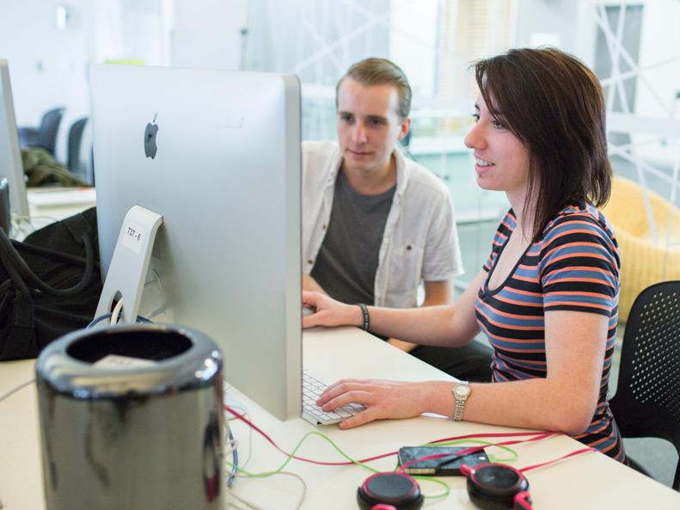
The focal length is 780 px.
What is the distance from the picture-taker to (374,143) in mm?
2280

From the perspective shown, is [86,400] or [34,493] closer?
[86,400]

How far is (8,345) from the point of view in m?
1.49

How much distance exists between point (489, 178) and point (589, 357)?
42cm

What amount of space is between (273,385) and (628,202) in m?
3.12

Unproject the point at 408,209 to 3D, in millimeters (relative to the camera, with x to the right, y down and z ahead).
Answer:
(205, -136, 2316)

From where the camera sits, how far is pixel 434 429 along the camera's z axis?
1220 millimetres

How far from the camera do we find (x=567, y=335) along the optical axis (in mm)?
1228

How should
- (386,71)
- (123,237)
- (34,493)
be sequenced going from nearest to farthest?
(34,493) < (123,237) < (386,71)

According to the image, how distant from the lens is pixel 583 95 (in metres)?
1.39

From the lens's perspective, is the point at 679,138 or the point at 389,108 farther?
the point at 679,138

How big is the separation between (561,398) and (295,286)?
1.71 feet

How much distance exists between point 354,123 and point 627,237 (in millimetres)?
1838

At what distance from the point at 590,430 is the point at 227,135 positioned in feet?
2.91

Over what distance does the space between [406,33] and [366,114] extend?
2.28m

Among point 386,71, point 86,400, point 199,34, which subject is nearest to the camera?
point 86,400

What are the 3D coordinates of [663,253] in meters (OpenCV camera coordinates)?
(1.44, -0.01, 3.41)

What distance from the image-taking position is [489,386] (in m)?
1.26

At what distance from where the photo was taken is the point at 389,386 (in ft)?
4.17

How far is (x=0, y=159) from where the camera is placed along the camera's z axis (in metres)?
2.22

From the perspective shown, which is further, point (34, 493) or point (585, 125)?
point (585, 125)

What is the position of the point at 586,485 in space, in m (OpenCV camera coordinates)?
(0.34, 0.32, 1.06)

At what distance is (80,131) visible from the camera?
573 cm
